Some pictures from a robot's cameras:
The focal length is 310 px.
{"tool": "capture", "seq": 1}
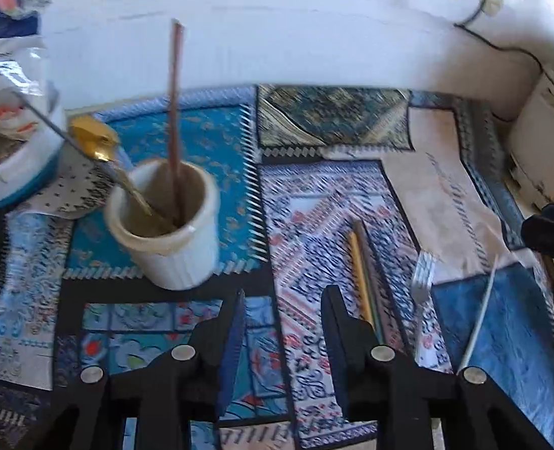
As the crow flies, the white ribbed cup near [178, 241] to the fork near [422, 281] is 0.248 meters.
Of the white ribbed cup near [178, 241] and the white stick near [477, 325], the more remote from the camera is the white stick.
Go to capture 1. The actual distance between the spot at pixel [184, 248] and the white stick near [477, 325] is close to 0.305 meters.
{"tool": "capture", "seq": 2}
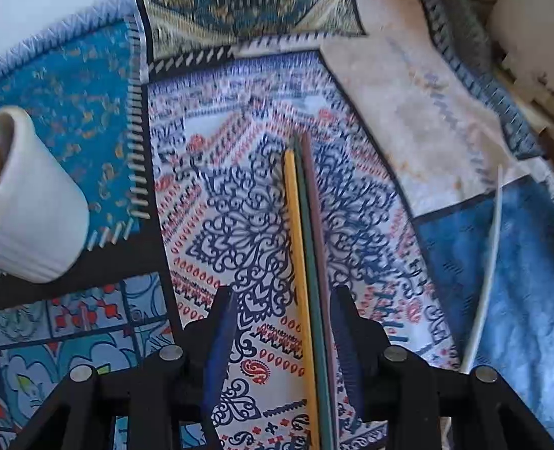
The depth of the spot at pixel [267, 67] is 0.254 meters.
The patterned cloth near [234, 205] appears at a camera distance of 0.203 meters.
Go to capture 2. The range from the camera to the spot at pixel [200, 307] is 0.177 meters.
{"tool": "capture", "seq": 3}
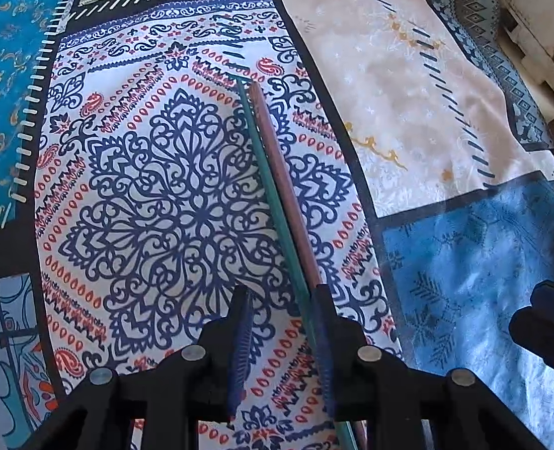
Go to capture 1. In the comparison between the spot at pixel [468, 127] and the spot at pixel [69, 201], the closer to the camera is the spot at pixel [69, 201].
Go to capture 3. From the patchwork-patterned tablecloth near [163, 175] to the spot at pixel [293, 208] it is 0.063 meters.
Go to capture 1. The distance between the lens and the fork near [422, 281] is 0.302 meters.
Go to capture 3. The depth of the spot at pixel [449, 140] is 0.170 meters.
